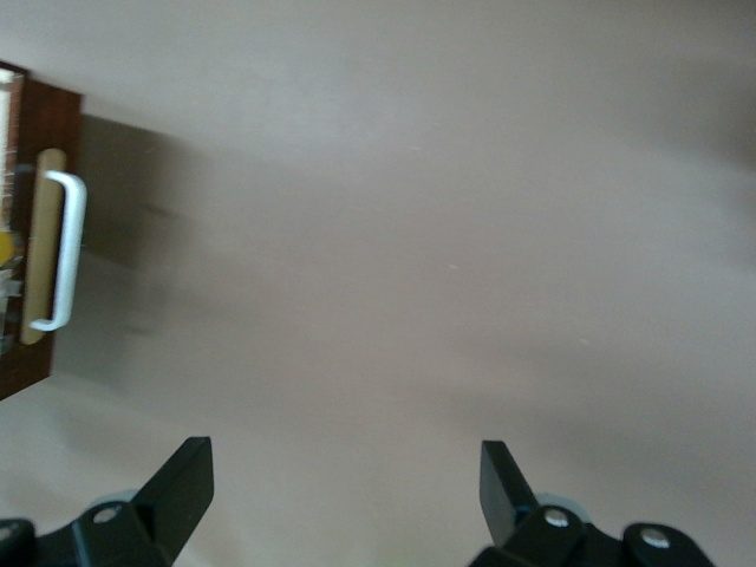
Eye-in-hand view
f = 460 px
The gap between the jaw tips and the white handle at <75, 188> is about 43.1 cm.
